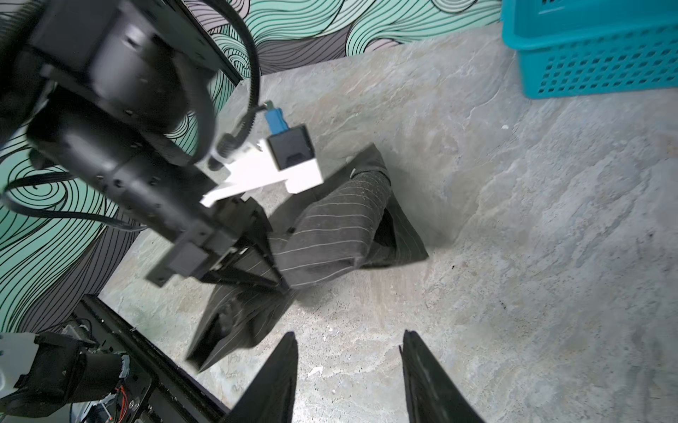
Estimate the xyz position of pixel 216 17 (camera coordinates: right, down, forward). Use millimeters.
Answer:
(-379, -521, 690)

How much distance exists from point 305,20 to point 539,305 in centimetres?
72.1

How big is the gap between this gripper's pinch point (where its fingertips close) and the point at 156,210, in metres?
0.17

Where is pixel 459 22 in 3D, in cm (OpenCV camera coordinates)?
(23.2, -35.8, 48.8)

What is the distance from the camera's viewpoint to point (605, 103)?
307mm

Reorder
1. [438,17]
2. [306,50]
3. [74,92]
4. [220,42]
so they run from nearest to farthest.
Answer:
[74,92]
[438,17]
[306,50]
[220,42]

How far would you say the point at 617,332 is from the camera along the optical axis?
212 millimetres

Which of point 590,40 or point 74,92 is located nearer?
point 74,92

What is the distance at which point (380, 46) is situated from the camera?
1.930ft

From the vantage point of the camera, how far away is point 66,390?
34.1 centimetres

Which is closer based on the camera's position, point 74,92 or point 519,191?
point 74,92

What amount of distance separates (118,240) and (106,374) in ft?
1.19

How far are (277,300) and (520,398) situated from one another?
0.24 m

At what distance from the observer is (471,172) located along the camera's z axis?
0.34m

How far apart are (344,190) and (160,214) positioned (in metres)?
0.14

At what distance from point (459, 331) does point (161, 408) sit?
44.3 cm

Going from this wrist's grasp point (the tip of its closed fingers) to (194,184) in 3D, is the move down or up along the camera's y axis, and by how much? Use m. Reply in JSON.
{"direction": "up", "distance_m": 0.068}

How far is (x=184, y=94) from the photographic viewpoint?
6.12 inches

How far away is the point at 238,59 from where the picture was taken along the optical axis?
31.04 inches

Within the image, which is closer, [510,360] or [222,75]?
[510,360]

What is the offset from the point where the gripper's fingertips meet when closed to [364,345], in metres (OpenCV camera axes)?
(0.022, 0.106, 0.195)

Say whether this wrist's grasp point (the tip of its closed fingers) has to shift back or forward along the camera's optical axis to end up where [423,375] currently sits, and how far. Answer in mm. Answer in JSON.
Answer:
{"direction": "back", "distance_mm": 24}

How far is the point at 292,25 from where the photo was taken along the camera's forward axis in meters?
0.63

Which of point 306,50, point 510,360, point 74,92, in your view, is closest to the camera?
point 74,92

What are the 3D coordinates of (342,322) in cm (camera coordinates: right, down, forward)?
(-0.6, 14.0, 31.2)

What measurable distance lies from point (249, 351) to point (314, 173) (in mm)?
294

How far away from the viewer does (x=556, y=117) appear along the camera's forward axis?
325 mm
